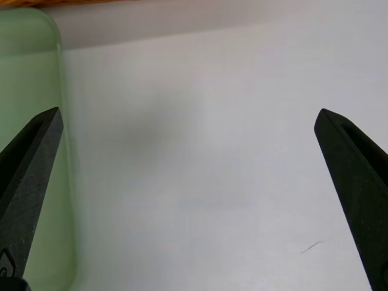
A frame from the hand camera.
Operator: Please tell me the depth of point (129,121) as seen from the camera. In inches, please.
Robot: That's 11.9 inches.
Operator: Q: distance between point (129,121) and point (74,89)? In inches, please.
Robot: Roughly 2.4 inches.
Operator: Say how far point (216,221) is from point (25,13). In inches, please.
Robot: About 10.4 inches, straight-line.
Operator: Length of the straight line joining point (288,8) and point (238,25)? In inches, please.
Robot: That's roughly 2.0 inches.
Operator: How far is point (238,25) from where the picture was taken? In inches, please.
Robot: I'd say 12.6 inches.
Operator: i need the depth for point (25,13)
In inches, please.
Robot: About 11.8 inches from the camera.
